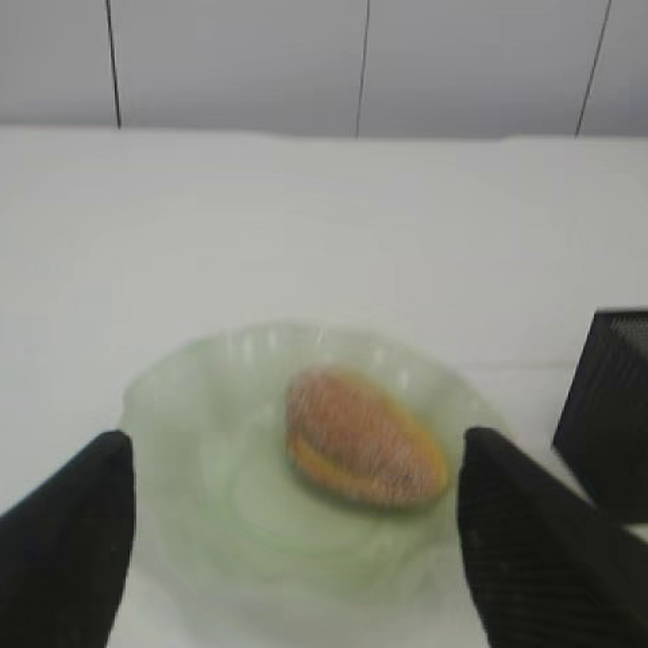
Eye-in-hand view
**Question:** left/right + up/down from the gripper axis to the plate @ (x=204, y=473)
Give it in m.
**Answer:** It's 0.051m to the left and 0.161m down in the gripper's frame.

